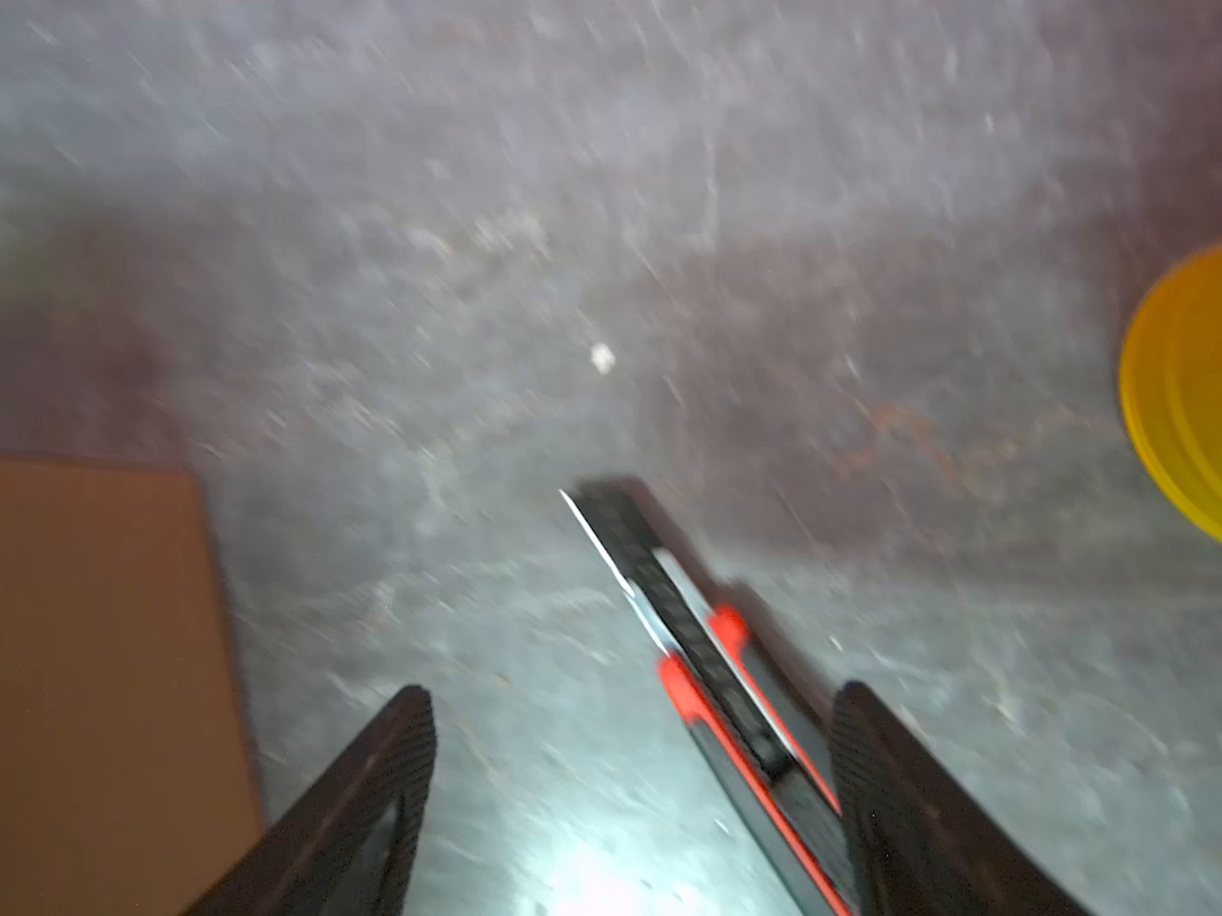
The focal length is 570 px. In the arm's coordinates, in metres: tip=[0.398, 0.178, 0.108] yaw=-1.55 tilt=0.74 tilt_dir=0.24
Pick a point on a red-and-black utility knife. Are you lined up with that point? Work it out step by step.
Red-and-black utility knife: pixel (708, 695)
Going straight down, the gripper lands at: (670, 646)
Gap right in the image ≈ 0.011 m
Gap up in the image ≈ -0.012 m
Image right, in the arm's axes = (cos(yaw), sin(yaw)) = (cos(-1.55), sin(-1.55)) = (0.021, -1.000)
Image up, in the arm's axes = (-sin(yaw), cos(yaw)) = (1.000, 0.021)
Move = gap right × image right + gap up × image up = 0.011 × (0.021, -1.000) + (-0.012) × (1.000, 0.021) = (-0.012, -0.011) m
Target = tip + move = (0.398, 0.178) + (-0.012, -0.011) = (0.386, 0.167) m
Distance to move = √((-0.012)² + (-0.011)²) = 0.016 m
Lined up (within 0.02 m)? 0.016 < 0.02, so yes
